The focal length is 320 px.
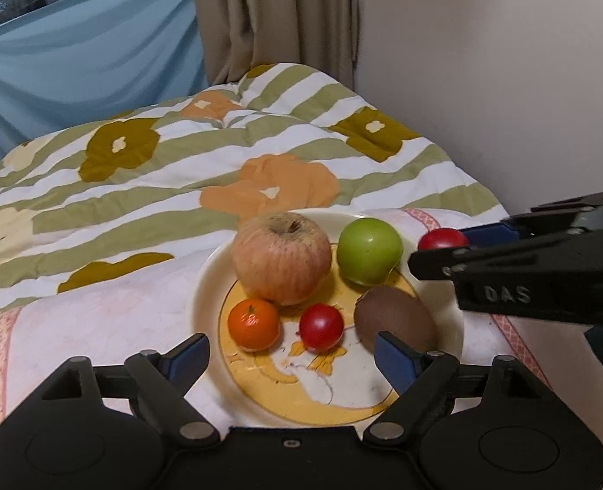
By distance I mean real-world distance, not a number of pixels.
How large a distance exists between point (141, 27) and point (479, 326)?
56.13 inches

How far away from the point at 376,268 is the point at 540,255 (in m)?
0.15

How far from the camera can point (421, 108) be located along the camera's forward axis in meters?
1.01

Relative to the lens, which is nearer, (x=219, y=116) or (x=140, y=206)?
(x=140, y=206)

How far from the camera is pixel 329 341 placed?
0.21 m

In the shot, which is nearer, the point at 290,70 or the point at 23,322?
the point at 23,322

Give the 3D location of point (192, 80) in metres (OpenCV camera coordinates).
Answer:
(-0.464, -0.720, 1.213)

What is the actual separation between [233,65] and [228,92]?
0.373 ft

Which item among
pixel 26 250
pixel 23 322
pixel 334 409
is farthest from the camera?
pixel 26 250

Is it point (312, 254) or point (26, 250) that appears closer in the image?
point (312, 254)

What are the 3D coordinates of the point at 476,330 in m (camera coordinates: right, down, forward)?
(0.149, 0.070, 0.238)

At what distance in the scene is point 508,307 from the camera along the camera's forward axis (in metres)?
0.10

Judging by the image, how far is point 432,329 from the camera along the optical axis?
20.2 centimetres

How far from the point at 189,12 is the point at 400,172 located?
1076mm

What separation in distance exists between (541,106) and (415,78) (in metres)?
0.49

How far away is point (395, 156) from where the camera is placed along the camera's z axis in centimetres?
71.8

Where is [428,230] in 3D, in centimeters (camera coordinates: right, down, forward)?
(13.0, -1.6, 31.4)

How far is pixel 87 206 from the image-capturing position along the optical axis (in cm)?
61.2

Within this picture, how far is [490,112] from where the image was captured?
750mm

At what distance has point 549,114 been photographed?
57.4 centimetres

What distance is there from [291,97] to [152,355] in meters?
0.97

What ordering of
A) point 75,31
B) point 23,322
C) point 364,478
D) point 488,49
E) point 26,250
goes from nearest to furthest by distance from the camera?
point 364,478, point 23,322, point 26,250, point 488,49, point 75,31

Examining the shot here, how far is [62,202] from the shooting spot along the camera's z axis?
62.8 centimetres
